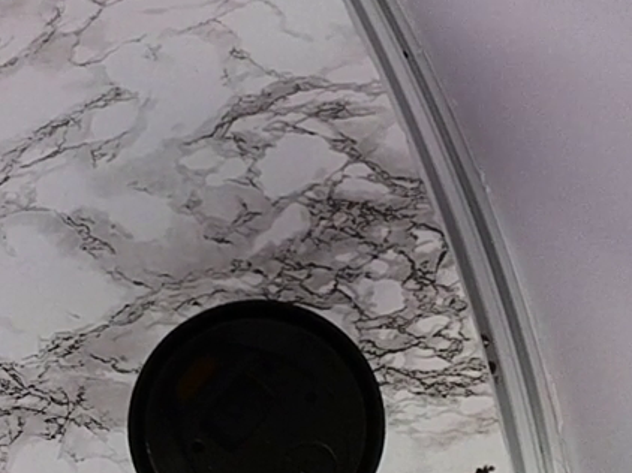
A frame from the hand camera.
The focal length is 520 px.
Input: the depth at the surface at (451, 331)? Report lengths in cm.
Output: 29.9
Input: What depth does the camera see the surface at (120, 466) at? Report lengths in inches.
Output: 9.9
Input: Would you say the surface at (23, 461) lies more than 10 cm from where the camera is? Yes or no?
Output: Yes
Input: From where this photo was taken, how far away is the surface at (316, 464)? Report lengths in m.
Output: 0.155
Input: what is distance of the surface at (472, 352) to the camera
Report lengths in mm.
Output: 297
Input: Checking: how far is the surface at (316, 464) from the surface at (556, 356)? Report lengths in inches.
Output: 9.3
